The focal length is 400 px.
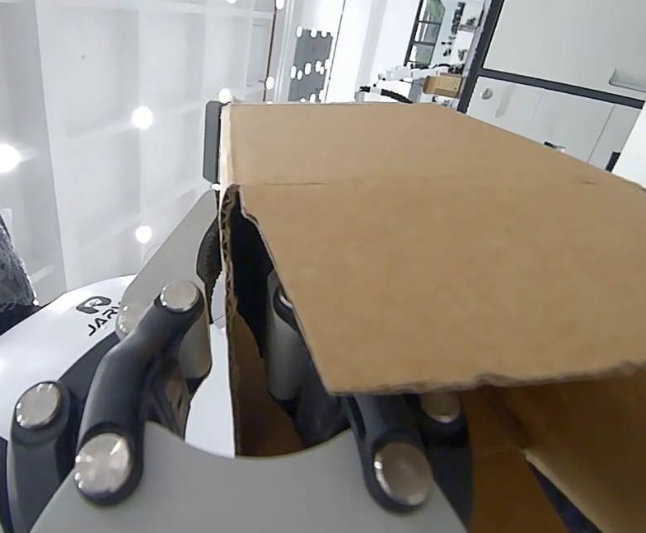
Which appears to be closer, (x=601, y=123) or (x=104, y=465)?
(x=104, y=465)

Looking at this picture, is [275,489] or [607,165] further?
[607,165]

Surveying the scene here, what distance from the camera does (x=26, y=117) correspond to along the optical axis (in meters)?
3.285

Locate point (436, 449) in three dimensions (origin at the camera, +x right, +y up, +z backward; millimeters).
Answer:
(18, -29, -71)

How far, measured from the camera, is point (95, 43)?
3.475 m

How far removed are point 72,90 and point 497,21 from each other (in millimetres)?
4084

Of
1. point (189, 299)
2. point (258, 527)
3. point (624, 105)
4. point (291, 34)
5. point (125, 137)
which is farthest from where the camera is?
point (291, 34)

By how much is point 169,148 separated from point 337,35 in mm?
3649

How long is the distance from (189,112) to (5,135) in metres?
2.204

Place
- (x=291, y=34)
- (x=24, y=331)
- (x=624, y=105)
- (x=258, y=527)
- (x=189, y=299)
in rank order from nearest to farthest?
(x=258, y=527)
(x=189, y=299)
(x=24, y=331)
(x=624, y=105)
(x=291, y=34)

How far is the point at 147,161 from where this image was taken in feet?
14.931

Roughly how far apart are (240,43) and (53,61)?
2885 millimetres

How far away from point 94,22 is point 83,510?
4.742 meters

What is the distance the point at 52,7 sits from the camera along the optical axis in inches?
117.40

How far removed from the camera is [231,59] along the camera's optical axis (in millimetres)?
5307

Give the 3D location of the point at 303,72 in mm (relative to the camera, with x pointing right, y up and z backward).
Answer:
(-335, 3382, -6590)

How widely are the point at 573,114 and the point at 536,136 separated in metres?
0.082

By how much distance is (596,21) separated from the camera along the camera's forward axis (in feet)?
2.522

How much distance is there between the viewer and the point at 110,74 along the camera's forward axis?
374.5cm

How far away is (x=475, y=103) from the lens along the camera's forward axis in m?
0.932

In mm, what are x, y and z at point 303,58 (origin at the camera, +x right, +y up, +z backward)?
(-329, 3614, -6519)

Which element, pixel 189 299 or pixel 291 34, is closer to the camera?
pixel 189 299

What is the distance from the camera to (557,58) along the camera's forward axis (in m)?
0.828
